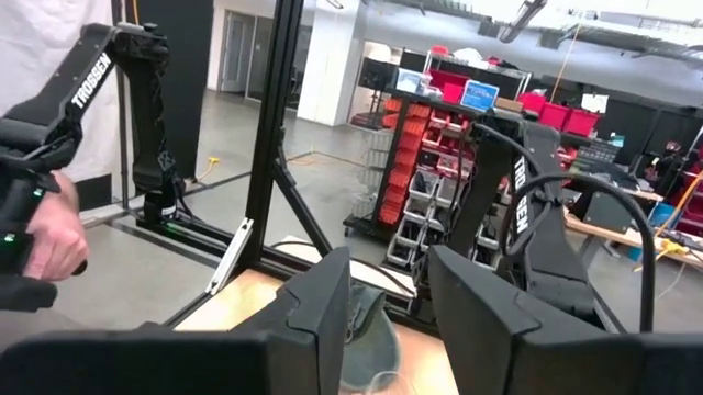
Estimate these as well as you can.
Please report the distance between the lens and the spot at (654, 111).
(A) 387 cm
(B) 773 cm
A
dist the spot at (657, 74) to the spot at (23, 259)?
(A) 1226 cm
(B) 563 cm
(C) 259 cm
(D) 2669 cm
B
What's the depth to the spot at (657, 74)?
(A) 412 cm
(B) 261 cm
A
